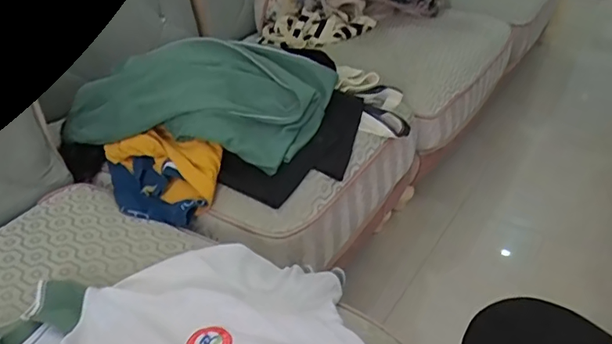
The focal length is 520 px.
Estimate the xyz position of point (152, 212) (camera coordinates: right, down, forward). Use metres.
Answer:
(-0.246, 0.065, 0.826)

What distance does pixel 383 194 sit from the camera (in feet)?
3.52

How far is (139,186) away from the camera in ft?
2.85

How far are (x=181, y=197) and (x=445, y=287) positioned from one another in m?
0.68

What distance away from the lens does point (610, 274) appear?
47.54 inches

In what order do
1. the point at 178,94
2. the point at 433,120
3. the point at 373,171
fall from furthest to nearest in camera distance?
1. the point at 433,120
2. the point at 373,171
3. the point at 178,94

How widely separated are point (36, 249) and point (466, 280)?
92.7 cm

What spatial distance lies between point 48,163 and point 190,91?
0.29 m

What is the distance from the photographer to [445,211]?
1335mm

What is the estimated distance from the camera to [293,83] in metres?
0.92

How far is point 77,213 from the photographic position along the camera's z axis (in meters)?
0.82

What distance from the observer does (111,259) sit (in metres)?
0.73

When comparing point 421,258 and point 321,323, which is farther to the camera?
point 421,258

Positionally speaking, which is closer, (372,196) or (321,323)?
(321,323)

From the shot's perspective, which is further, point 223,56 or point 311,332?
point 223,56

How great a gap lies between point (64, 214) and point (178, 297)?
301mm

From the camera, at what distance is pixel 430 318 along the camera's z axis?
3.690ft

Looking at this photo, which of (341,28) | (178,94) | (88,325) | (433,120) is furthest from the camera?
(341,28)

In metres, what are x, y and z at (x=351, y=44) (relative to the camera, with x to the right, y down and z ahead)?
(0.119, -0.339, 1.367)

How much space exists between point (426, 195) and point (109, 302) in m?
0.91

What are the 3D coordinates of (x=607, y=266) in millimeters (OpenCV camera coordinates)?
(711, 224, 1215)

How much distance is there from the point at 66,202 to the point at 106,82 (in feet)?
0.73

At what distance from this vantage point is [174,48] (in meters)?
0.92
